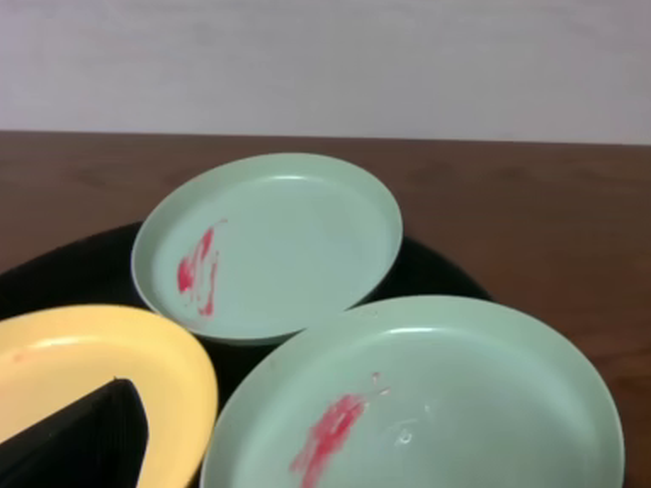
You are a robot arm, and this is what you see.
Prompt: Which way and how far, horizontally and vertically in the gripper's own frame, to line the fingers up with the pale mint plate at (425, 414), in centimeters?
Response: right 1 cm, then down 14 cm

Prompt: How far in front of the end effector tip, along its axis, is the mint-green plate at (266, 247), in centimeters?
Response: 27 cm

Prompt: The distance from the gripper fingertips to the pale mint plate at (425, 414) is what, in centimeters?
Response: 20 cm

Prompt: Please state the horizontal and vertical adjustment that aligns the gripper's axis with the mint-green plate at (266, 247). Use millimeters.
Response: left 97 mm, then down 113 mm

